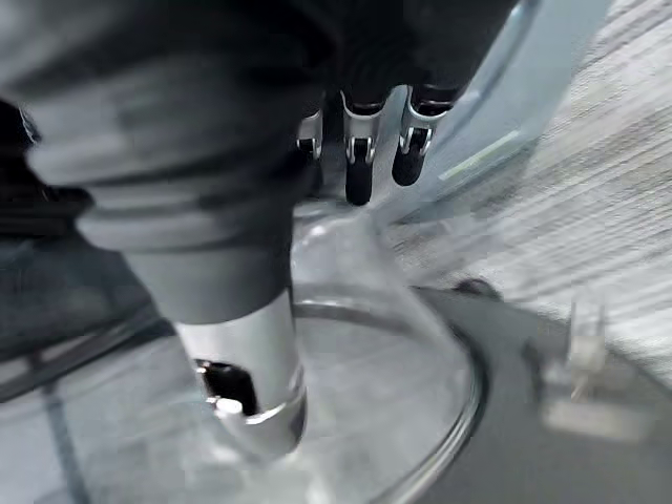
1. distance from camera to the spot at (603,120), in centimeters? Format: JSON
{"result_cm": 42.8}
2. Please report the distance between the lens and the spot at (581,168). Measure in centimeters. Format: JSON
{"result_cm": 44.5}
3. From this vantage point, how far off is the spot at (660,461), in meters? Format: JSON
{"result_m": 0.169}
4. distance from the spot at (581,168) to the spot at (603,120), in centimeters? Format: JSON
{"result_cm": 6.3}
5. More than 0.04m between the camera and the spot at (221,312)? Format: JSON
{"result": true}
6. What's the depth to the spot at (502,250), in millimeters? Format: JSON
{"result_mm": 497}
